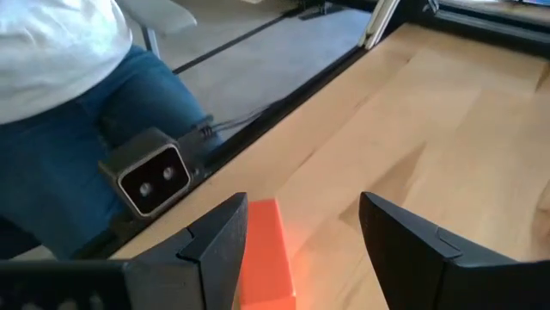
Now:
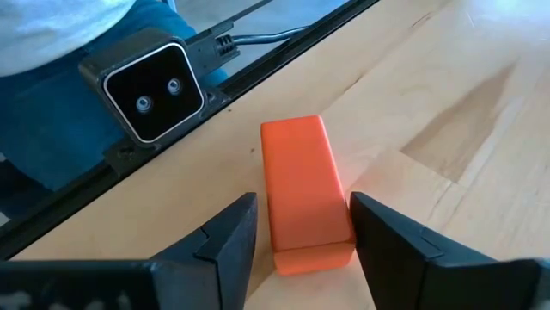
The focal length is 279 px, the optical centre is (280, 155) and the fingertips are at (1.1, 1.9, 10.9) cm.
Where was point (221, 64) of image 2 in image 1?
[203, 147]
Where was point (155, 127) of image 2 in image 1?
[152, 203]
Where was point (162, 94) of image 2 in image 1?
[159, 179]
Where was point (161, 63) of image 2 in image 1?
[159, 158]
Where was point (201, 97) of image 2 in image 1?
[188, 177]
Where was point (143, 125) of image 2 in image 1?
[143, 203]
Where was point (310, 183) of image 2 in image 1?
[267, 256]
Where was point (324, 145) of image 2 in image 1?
[278, 225]
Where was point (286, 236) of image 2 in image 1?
[251, 294]
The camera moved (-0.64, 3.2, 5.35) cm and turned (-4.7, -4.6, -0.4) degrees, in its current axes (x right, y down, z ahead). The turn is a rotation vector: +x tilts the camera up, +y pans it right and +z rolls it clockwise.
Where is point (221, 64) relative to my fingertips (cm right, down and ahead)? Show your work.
Same point in image 1: (203, 147)
Lens distortion: small
Corrected for the turn = (203, 147) rotated by (4.7, 4.6, 0.4) degrees = (226, 124)
Disparity in y = 124 - 64 = 60 px
Pixels from centre = 124 - 155 = -31 px
Depth = (focal length * move down - pixels from centre * move ahead) / disparity = (279 * 3.2 - (-31) * 5.35) / 60 = (892.8 - (-165.85)) / 60 = 1058.65 / 60 = 17.6 cm
Right of the camera = (x - centre x) * depth / focal length = (221 - 280) * 17.6 / 279 = -3.7 cm
Down from the camera = (y - centre y) * depth / focal length = (64 - 155) * 17.6 / 279 = -5.7 cm
From the fingertips = (right, down, depth) - fingertips = (-3.7, -5.7, 17.6) - (1.1, 1.9, 10.9) = (-4.8, -7.6, 6.7) cm
Would closing now pinch that exact spot? no
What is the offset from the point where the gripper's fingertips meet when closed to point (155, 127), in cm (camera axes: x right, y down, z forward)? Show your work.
Same point in image 1: (152, 203)
Lens distortion: small
Corrected for the turn = (152, 203) rotated by (4.7, 4.6, 0.4) degrees = (179, 178)
Disparity in y = 178 - 127 = 51 px
Pixels from centre = 178 - 155 = 23 px
Depth = (focal length * move down - pixels from centre * move ahead) / disparity = (279 * 3.2 - 23 * 5.35) / 51 = (892.8 - 123.05) / 51 = 769.75 / 51 = 15.1 cm
Right of the camera = (x - centre x) * depth / focal length = (155 - 280) * 15.1 / 279 = -6.8 cm
Down from the camera = (y - centre y) * depth / focal length = (127 - 155) * 15.1 / 279 = -1.5 cm
From the fingertips = (right, down, depth) - fingertips = (-6.8, -1.5, 15.1) - (1.1, 1.9, 10.9) = (-7.9, -3.4, 4.2) cm
Would closing now pinch that exact spot? no
